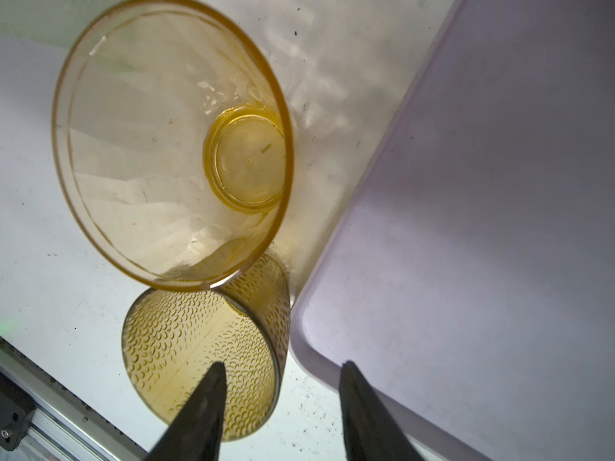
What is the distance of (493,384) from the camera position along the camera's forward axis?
173 millimetres

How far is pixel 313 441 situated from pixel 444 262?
164mm

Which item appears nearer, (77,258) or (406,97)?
(406,97)

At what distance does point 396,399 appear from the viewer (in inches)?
7.28

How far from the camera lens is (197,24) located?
7.1 centimetres

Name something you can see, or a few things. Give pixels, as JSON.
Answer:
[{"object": "brown dimpled glass", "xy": [195, 350]}]

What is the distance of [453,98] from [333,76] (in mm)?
63

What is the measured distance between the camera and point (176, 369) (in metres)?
0.133

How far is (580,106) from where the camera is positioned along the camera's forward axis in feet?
0.444

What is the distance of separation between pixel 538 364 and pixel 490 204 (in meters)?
0.095

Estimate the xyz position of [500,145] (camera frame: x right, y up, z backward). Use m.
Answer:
(0.098, 0.041, -0.143)

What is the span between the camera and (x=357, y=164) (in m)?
0.156

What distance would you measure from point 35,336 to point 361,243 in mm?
309

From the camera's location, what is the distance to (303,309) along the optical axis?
7.02 inches

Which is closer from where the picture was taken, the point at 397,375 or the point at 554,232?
the point at 554,232

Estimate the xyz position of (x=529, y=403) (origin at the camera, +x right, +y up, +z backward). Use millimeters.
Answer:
(134, -99, -173)

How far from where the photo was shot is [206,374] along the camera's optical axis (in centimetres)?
8.2

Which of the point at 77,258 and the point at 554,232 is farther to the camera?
the point at 77,258
